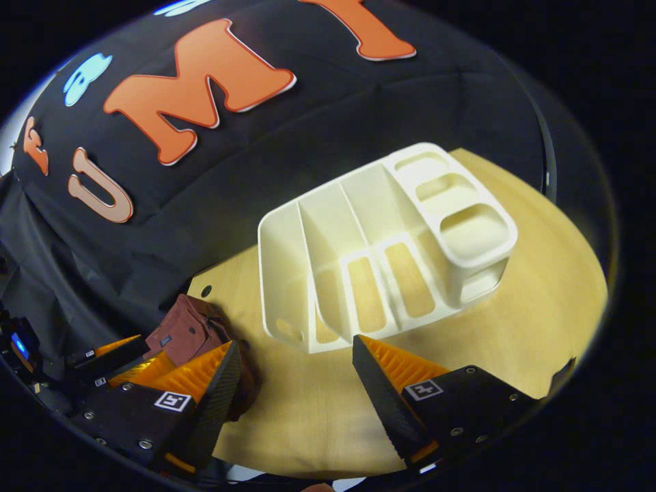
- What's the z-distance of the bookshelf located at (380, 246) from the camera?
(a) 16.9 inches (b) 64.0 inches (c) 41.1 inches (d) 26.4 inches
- a
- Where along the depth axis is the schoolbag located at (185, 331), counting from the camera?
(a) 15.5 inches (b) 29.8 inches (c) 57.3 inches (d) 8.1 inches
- a
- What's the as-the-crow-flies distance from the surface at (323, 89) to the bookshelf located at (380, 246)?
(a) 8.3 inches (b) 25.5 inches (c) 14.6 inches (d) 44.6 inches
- c
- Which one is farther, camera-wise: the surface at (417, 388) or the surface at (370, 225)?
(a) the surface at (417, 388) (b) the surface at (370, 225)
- b
